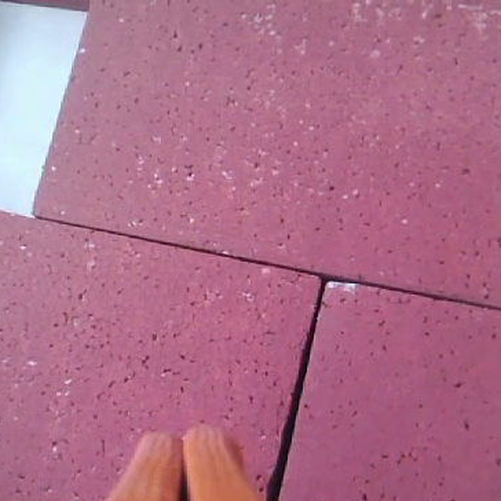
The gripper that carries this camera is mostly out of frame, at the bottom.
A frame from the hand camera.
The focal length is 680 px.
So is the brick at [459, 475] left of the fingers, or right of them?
right

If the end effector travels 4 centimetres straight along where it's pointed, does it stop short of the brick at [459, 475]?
yes

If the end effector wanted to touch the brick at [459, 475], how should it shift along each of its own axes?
right 9.3 centimetres / down 6.5 centimetres / forward 9.5 centimetres

